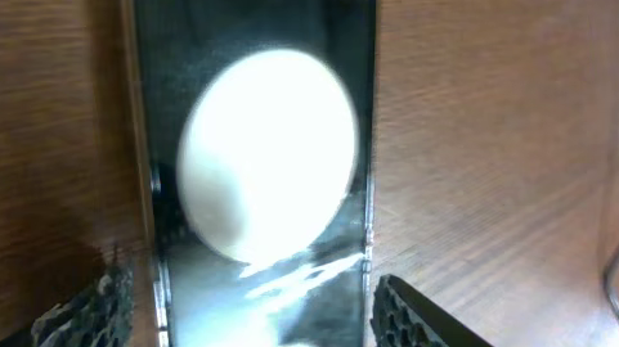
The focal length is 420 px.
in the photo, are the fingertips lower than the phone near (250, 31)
yes
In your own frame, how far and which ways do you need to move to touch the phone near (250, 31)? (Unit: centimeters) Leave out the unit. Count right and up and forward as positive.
[-0.1, +5.5, +2.4]
